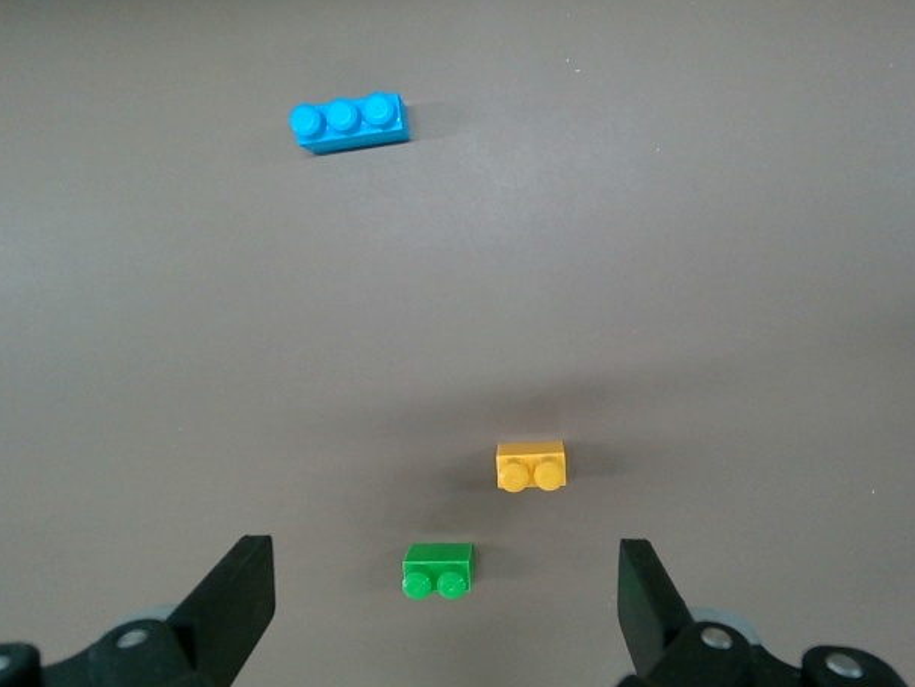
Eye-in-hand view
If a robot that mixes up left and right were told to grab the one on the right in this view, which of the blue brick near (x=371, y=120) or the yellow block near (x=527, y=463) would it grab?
the blue brick

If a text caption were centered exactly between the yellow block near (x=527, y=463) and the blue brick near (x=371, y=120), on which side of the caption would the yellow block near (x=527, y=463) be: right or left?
right

